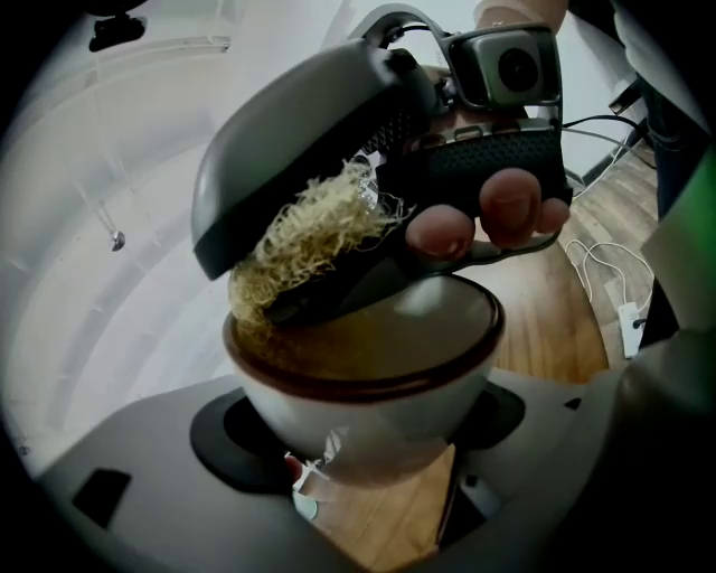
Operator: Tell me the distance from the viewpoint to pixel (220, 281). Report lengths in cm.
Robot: 319.5 centimeters.
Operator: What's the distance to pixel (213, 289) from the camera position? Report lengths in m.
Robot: 3.042 meters.
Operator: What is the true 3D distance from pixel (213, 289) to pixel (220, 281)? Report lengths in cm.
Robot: 25.1 centimeters.
